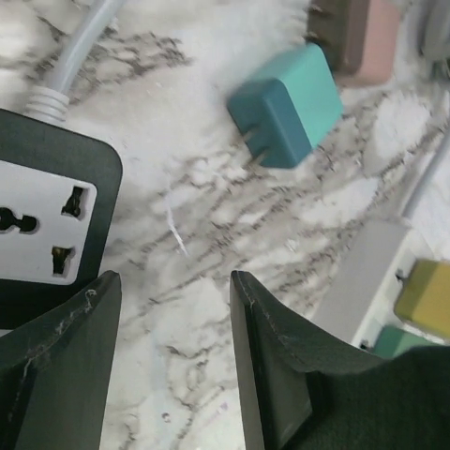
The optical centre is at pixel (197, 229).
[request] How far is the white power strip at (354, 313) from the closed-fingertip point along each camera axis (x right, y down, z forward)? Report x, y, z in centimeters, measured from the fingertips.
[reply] (10.0, 3.1, 8.9)
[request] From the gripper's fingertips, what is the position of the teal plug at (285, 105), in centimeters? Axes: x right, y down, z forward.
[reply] (4.6, -7.3, 2.7)
